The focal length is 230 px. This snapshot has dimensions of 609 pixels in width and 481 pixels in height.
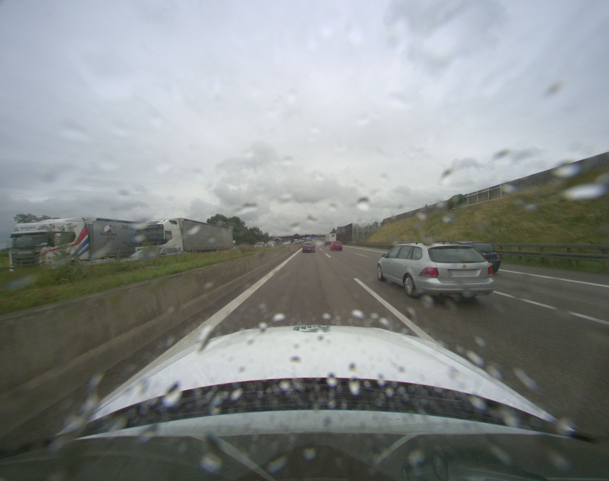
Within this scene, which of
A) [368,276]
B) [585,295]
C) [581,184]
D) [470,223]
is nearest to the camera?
[585,295]

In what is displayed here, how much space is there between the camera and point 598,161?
19689 millimetres

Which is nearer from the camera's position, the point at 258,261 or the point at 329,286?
the point at 329,286

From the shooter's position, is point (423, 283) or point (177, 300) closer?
point (177, 300)

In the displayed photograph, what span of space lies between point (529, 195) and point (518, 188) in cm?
430

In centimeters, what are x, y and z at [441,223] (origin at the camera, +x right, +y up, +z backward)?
(2120, 242, -3646)

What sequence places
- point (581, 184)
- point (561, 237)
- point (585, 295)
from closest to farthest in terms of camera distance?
point (585, 295) → point (561, 237) → point (581, 184)

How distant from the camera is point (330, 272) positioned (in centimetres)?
1089

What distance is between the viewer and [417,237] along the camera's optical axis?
38.2 metres

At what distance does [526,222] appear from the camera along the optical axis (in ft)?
64.5

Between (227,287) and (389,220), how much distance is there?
71.8 meters

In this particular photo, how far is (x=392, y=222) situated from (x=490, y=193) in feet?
128

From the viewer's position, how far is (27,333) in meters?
2.12

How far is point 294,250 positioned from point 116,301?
103 ft

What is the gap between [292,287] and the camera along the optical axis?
7495mm

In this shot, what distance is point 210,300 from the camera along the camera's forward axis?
5648 mm

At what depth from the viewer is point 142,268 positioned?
5.78 metres

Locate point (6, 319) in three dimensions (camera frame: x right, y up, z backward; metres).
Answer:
(-2.67, -0.70, -2.01)

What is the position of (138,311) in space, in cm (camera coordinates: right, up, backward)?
(-258, -108, -346)

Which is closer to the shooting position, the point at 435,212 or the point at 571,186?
the point at 571,186

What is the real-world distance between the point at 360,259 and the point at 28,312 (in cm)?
1719

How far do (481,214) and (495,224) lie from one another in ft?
15.1

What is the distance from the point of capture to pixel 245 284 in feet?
26.6
